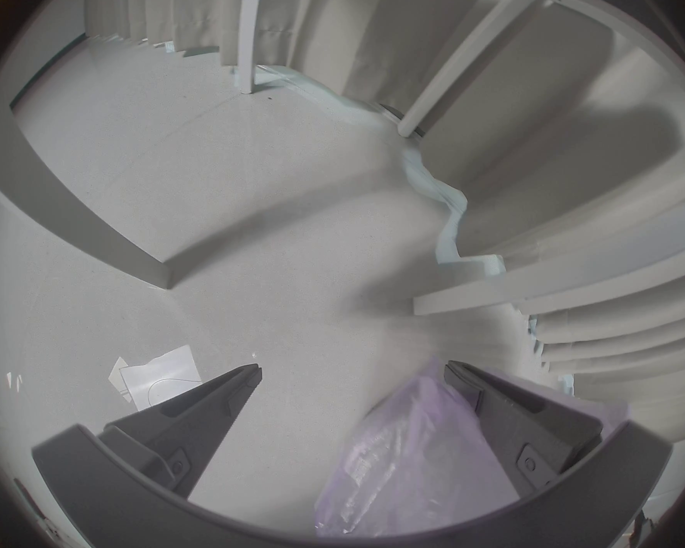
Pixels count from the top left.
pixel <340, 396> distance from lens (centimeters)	21
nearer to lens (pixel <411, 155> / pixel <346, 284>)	pixel <346, 284>
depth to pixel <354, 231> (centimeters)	27
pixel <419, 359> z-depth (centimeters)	26
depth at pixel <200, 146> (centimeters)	23
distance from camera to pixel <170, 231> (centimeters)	19
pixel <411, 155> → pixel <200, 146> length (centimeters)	38
